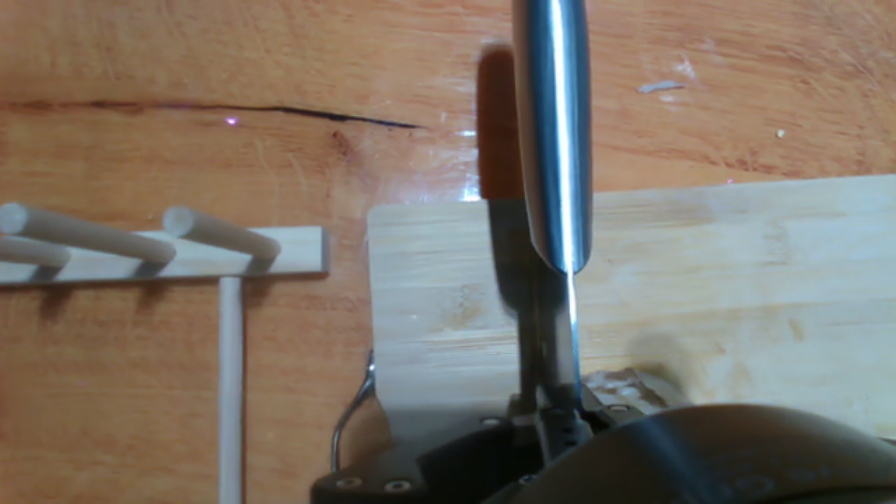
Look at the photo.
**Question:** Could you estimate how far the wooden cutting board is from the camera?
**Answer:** 27.3 centimetres

